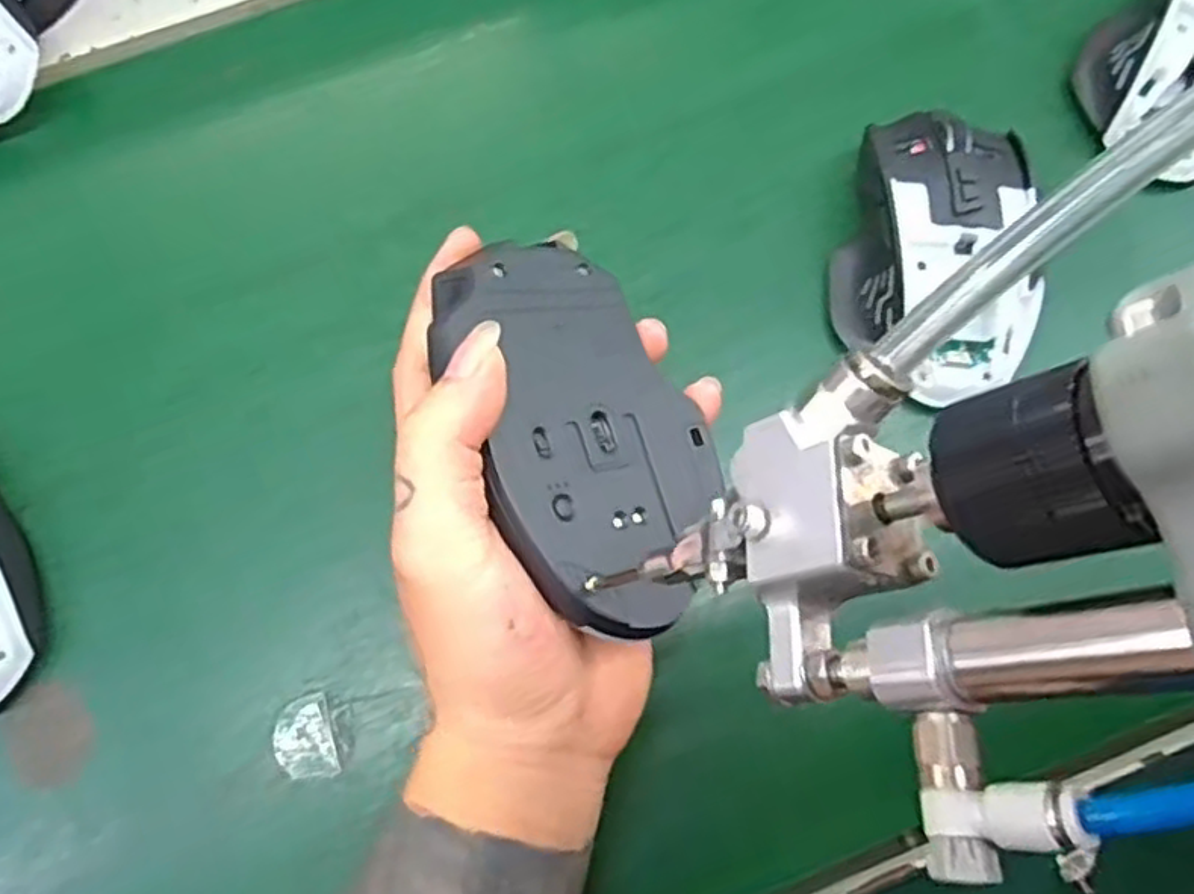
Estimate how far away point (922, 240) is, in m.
0.323
